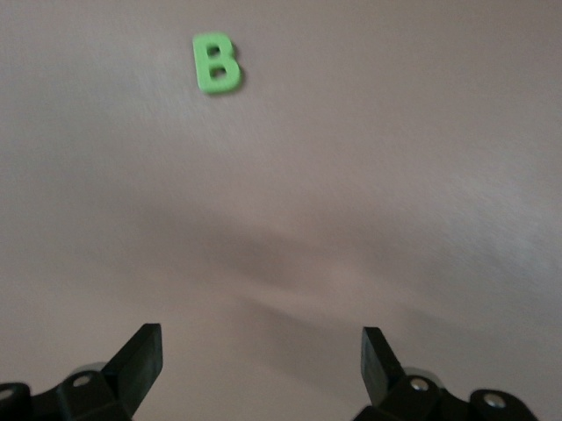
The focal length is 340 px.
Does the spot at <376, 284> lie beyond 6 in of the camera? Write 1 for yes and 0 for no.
1
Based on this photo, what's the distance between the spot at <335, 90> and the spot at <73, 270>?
Estimated: 8.0 in.
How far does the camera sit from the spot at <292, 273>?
Close to 8.4 in.
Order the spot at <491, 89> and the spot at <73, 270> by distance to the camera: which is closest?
The spot at <491, 89> is closer to the camera.
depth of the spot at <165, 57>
The camera is 7.9 in from the spot at <165, 57>.
